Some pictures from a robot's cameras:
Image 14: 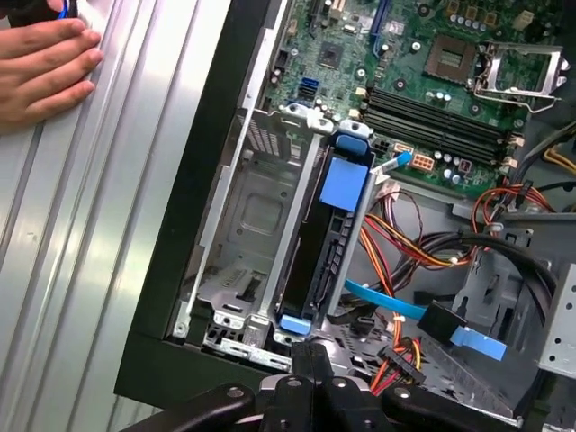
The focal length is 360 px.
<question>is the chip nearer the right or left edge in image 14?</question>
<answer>right</answer>
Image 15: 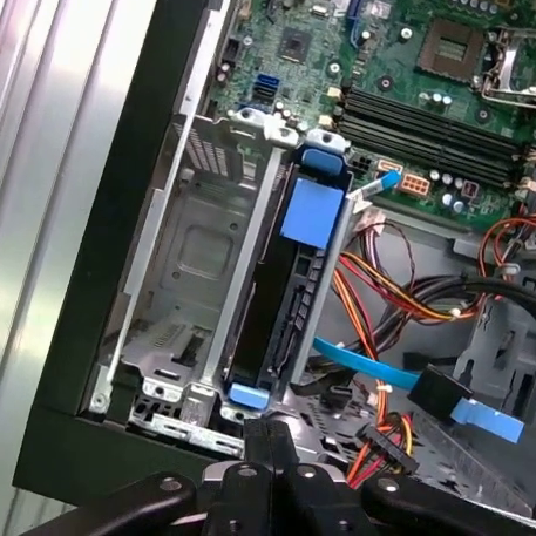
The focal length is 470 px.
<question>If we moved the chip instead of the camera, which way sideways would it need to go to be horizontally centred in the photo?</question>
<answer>left</answer>
